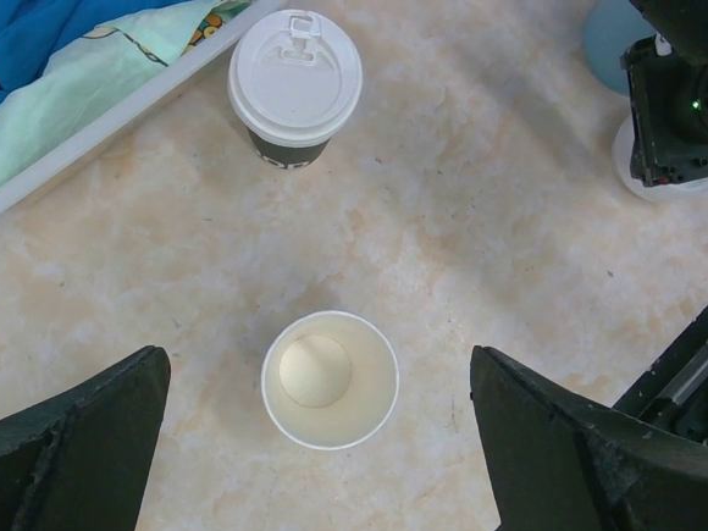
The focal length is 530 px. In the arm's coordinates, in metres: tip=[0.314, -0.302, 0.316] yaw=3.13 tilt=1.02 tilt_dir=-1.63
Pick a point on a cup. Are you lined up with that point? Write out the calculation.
Cup: pixel (332, 365)
Where the gripper would land, going straight down: (286, 368)
Offset right in the image ~ 0.039 m
Offset up in the image ~ 0.002 m
Image right, in the arm's axes = (cos(yaw), sin(yaw)) = (cos(3.13), sin(3.13)) = (-1.000, 0.012)
Image up, in the arm's axes = (-sin(yaw), cos(yaw)) = (-0.012, -1.000)
Move = offset right * image right + offset up * image up = 0.039 * (-1.000, 0.012) + 0.002 * (-0.012, -1.000) = (-0.039, -0.002) m
New position = tip + move = (0.314, -0.302) + (-0.039, -0.002) = (0.275, -0.304) m
Distance to move = sqrt((-0.039)**2 + (-0.002)**2) = 0.039 m
Lined up (within 0.02 m)? 0.039 >= 0.02, so no
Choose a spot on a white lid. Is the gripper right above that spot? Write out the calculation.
White lid: pixel (296, 66)
Where the gripper would land, going straight down: (286, 368)
Offset right in the image ~ 0.000 m
Offset up in the image ~ 0.194 m
Image right, in the arm's axes = (cos(yaw), sin(yaw)) = (cos(3.13), sin(3.13)) = (-1.000, 0.012)
Image up, in the arm's axes = (-sin(yaw), cos(yaw)) = (-0.012, -1.000)
Move = offset right * image right + offset up * image up = 0.000 * (-1.000, 0.012) + 0.194 * (-0.012, -1.000) = (-0.002, -0.194) m
New position = tip + move = (0.314, -0.302) + (-0.002, -0.194) = (0.312, -0.496) m
Distance to move = sqrt((-0.002)**2 + (-0.194)**2) = 0.194 m
Lined up (within 0.02 m)? 0.194 >= 0.02, so no
